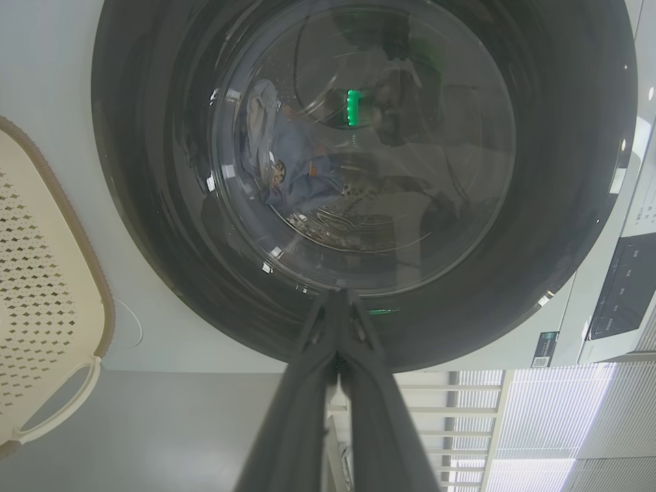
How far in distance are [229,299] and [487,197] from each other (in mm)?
297

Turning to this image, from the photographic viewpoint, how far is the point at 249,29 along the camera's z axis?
0.985ft

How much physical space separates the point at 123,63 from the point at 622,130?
16.45 inches

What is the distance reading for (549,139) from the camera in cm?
28.0

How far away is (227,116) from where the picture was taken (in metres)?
0.344

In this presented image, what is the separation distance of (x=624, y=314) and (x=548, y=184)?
0.246 m

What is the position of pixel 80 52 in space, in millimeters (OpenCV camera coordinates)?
(-230, -180, 321)

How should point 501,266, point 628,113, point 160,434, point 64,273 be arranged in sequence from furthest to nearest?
point 160,434 > point 64,273 > point 501,266 > point 628,113

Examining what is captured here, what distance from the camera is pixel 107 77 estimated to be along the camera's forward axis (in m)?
0.294

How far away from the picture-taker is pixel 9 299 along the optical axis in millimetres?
422

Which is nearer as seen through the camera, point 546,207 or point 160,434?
point 546,207

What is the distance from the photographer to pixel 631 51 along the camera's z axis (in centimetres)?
23.6

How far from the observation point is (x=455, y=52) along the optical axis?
0.979 ft

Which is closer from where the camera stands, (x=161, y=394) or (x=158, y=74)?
(x=158, y=74)

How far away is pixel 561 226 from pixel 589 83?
0.122m

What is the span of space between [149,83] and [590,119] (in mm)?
370

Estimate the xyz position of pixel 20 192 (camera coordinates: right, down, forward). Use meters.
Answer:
(-0.328, -0.057, 0.366)

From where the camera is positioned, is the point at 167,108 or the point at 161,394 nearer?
the point at 167,108

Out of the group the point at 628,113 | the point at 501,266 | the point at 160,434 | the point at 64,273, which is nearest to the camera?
the point at 628,113

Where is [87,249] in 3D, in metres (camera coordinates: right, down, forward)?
(-0.283, 0.005, 0.405)

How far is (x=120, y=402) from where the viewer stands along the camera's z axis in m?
0.605

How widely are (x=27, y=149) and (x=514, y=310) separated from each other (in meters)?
0.527

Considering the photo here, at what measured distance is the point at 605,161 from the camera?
0.877 ft
